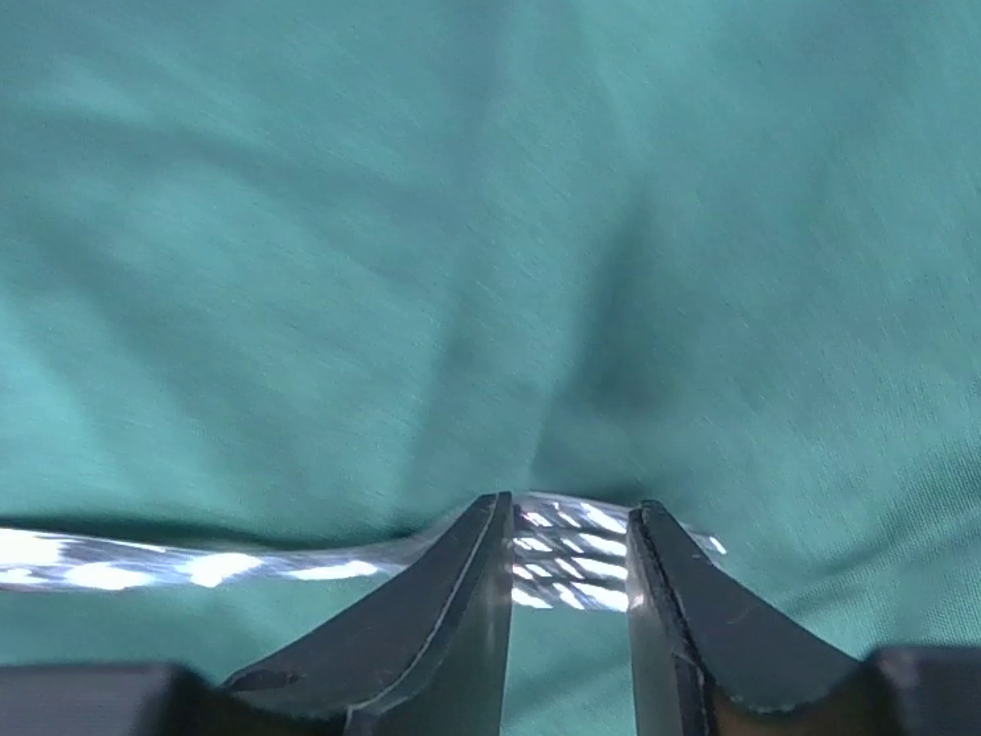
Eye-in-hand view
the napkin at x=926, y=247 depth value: 159 millimetres
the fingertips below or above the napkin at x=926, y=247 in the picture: below
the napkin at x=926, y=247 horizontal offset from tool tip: 68 millimetres to the right
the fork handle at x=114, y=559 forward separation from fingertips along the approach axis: 7 millimetres
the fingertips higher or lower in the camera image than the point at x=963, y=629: higher
